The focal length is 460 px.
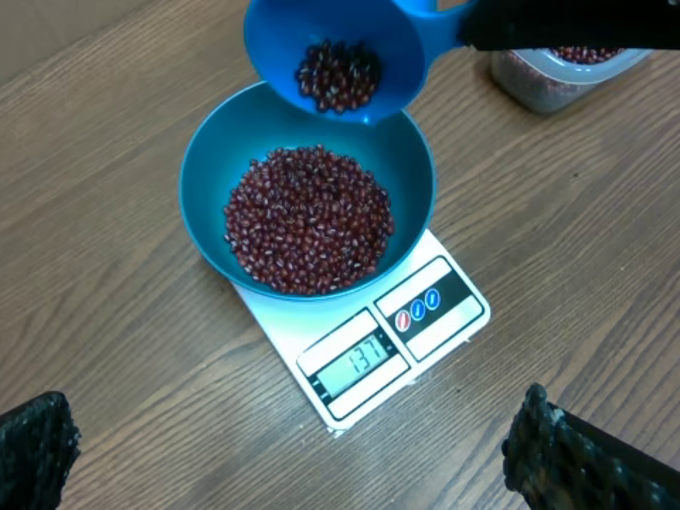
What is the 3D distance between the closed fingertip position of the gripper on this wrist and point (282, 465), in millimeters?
265

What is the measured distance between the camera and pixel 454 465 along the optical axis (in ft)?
1.099

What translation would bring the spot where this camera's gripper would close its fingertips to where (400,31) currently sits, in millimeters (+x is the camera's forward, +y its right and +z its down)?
(98, 34, -126)

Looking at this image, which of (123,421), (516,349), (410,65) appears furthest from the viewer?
(516,349)

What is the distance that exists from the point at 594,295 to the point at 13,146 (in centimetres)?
54.2

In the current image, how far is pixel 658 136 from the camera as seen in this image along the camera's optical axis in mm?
441

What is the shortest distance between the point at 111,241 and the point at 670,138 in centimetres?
51.1

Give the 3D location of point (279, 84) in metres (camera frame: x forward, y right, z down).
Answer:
(0.229, -0.031, -0.086)

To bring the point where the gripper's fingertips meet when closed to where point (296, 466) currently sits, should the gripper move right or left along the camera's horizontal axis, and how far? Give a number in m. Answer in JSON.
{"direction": "left", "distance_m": 0.022}

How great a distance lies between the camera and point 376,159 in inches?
14.28

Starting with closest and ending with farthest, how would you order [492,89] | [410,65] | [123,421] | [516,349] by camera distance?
[410,65]
[123,421]
[516,349]
[492,89]

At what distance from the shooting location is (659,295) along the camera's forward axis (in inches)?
15.23

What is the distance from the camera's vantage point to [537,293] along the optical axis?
1.259ft

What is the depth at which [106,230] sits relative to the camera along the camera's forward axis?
39.3cm

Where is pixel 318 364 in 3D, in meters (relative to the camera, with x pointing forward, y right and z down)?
(0.338, -0.017, 0.081)

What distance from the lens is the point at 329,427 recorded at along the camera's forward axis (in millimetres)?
328

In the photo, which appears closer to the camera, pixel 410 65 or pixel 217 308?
pixel 410 65

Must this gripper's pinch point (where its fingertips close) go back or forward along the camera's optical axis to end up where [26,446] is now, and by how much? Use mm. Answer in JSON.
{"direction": "back", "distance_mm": 20}

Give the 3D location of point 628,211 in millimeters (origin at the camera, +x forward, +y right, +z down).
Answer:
(413, 244, -37)

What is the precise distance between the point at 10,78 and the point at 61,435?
0.517m

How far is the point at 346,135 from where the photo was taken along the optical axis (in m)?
0.365

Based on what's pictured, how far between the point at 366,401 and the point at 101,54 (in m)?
0.439

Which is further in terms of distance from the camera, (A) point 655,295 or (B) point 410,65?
(A) point 655,295

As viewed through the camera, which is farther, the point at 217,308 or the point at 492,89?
the point at 492,89

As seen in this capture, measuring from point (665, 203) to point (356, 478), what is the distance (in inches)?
13.62

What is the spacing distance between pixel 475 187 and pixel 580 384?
6.99 inches

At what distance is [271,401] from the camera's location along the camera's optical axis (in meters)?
0.345
